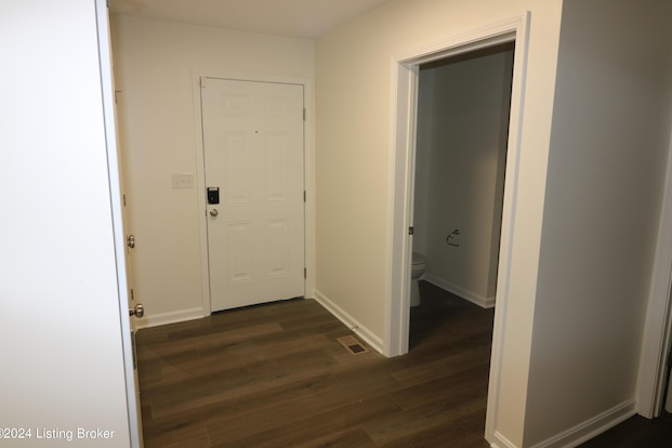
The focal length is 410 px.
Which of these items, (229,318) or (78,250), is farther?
(229,318)

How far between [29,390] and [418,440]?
1.76 meters

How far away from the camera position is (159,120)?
3125mm

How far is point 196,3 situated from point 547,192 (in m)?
2.39

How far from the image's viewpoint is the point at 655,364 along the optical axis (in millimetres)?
2224

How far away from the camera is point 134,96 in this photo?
302 centimetres

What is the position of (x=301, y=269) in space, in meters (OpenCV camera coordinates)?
(-0.33, 0.44, 3.90)

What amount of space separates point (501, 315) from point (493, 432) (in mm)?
611

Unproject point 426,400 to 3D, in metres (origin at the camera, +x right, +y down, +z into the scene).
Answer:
(0.53, 1.03, 2.39)

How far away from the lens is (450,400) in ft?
7.85

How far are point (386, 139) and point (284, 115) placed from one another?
124 centimetres

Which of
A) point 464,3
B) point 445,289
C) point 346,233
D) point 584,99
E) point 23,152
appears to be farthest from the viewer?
point 445,289

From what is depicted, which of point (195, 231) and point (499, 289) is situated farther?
point (195, 231)

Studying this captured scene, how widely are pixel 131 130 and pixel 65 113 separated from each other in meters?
2.44

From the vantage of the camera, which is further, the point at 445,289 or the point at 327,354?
the point at 445,289

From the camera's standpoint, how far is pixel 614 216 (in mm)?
1936

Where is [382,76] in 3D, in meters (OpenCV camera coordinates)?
(0.30, -0.97, 2.68)

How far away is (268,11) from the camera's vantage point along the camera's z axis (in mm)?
2794

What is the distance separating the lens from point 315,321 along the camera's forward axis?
11.3ft

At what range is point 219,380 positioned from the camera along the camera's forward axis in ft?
8.51

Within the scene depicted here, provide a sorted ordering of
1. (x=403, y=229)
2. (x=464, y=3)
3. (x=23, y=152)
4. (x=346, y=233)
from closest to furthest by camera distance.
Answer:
(x=23, y=152)
(x=464, y=3)
(x=403, y=229)
(x=346, y=233)

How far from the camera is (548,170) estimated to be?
1.66 m

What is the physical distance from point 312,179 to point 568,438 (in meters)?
2.66
